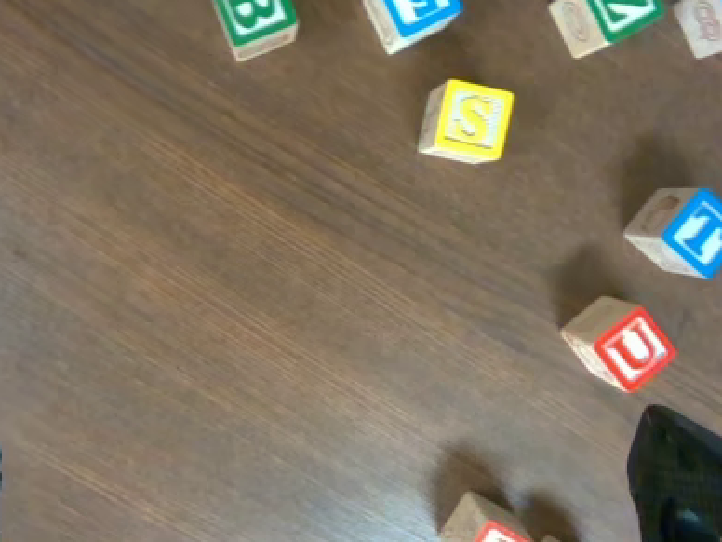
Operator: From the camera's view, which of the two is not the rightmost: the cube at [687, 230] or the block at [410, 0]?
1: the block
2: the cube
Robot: 1
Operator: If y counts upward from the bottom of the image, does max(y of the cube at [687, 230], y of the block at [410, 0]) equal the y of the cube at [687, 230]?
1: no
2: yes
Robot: 1
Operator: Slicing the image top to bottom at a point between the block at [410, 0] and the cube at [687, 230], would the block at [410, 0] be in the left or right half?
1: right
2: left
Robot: 2
